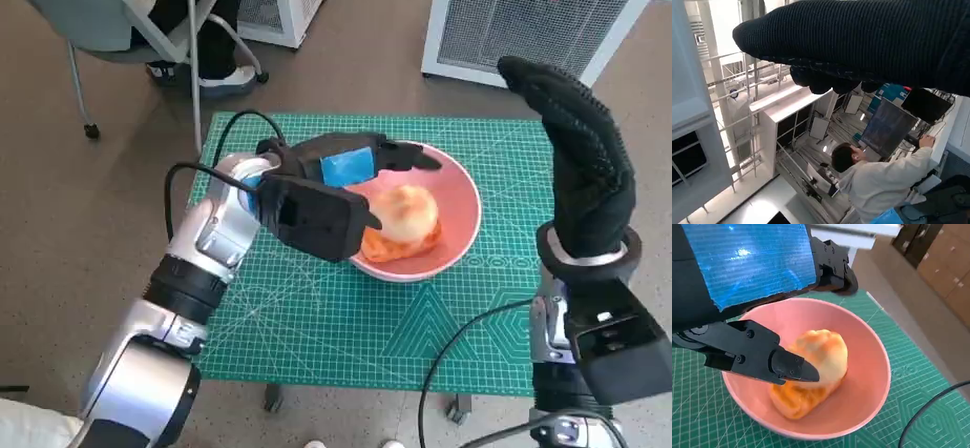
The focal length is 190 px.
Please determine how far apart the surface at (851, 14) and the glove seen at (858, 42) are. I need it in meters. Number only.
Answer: 0.010
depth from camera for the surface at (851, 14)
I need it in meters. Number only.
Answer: 0.064
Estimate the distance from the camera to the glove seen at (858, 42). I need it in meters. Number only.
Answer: 0.064
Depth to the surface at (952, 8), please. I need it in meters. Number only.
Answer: 0.050
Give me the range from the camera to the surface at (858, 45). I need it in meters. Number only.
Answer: 0.065
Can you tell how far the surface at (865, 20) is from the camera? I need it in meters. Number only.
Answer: 0.062
